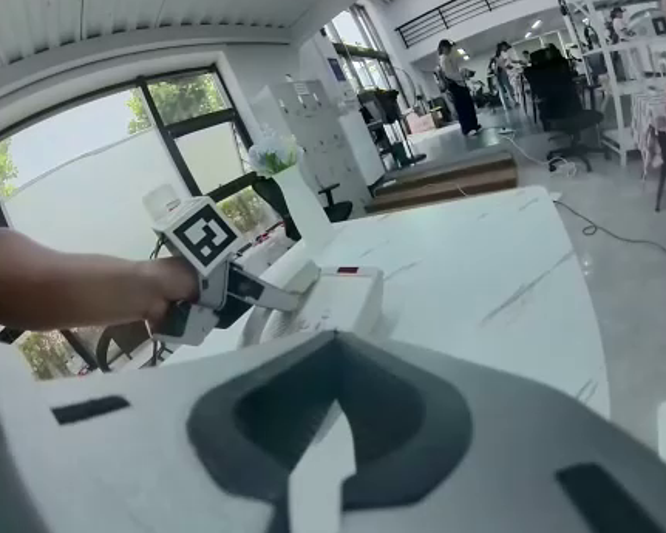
<question>I want to know how far the spot at column 450, row 280 is from the camera. In centimeters, please.</question>
<answer>32.3 centimeters</answer>
<question>How far is the spot at column 394, row 325 from me, looking through this camera? In centimeters, please.</question>
<answer>31.2 centimeters</answer>
<question>What is the distance between the camera and the spot at column 163, row 300? In centimeters, please.</question>
<answer>24.3 centimeters</answer>
<question>What is the Euclidean distance between the spot at column 558, row 277 and the spot at column 163, row 300? In centimeters, please.</question>
<answer>46.9 centimeters</answer>
